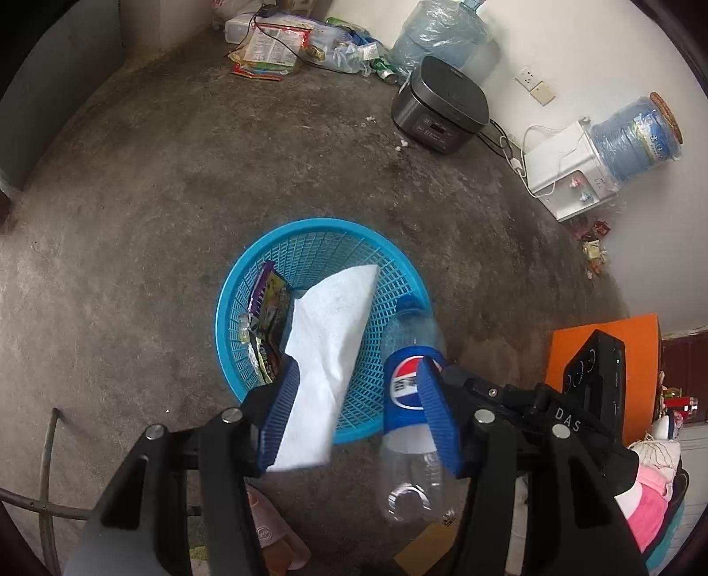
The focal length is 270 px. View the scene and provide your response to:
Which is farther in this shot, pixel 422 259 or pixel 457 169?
pixel 457 169

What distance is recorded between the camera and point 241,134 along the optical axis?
1.679 ft

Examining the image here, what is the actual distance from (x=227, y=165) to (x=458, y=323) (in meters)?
0.644

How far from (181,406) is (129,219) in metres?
0.383

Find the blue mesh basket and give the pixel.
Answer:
(310, 234)

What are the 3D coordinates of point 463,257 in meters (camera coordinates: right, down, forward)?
(0.288, -0.108, 0.670)

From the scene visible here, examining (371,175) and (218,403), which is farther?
(371,175)

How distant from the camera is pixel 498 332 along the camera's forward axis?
0.672 metres

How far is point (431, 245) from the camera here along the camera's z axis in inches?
25.04

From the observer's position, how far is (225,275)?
0.458m

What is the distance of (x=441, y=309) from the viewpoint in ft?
2.010

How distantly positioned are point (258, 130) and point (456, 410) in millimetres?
676

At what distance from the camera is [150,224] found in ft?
1.355

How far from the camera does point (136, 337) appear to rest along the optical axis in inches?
14.73

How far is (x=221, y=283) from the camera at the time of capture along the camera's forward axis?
453 mm

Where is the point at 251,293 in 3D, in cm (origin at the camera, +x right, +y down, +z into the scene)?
(-11.4, -0.5, 28.6)

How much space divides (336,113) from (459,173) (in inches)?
16.18

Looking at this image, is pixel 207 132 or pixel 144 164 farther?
pixel 207 132
